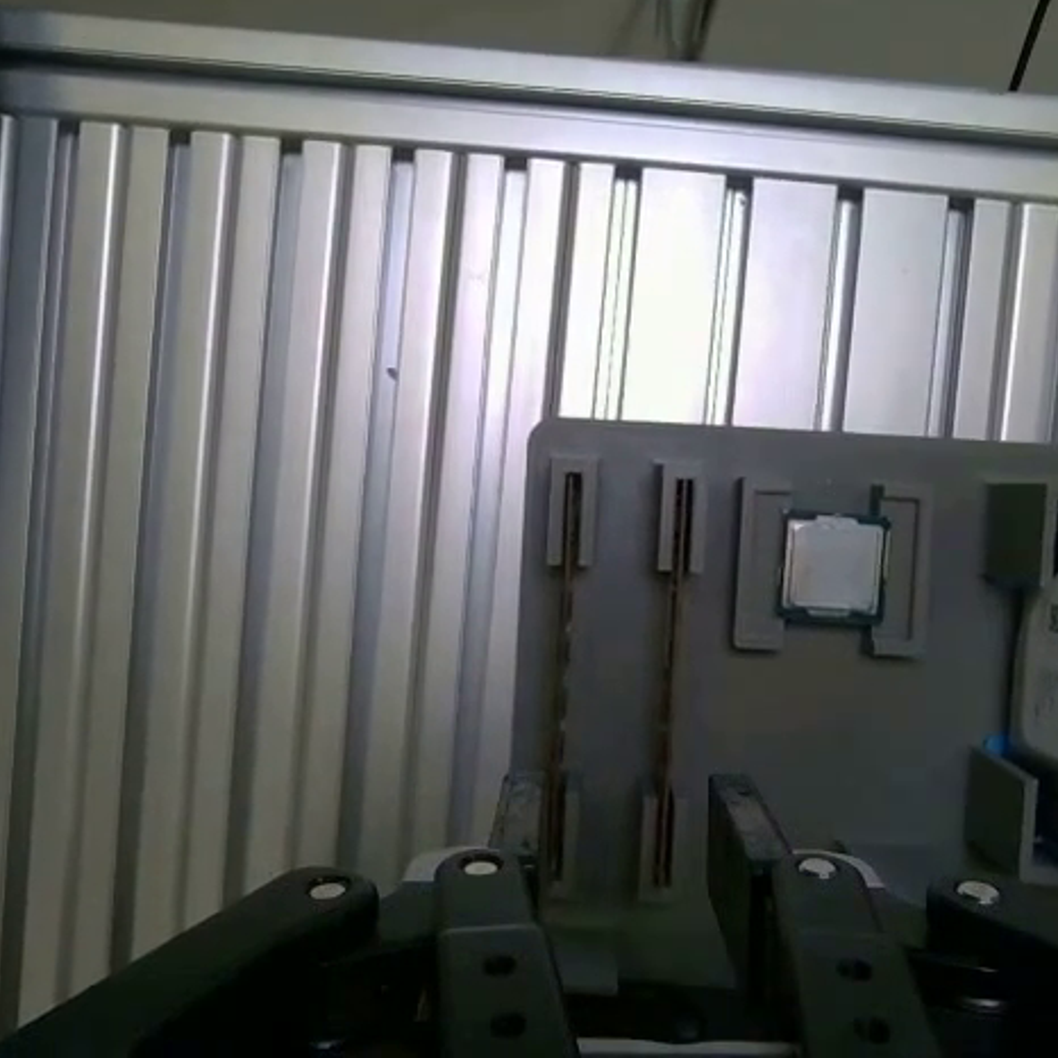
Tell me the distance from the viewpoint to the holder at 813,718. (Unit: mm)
310
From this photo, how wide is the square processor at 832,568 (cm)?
3.3
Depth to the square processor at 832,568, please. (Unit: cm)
29.8
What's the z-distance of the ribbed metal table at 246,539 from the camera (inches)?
12.5
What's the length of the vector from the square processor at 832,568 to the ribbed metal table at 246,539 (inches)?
8.0
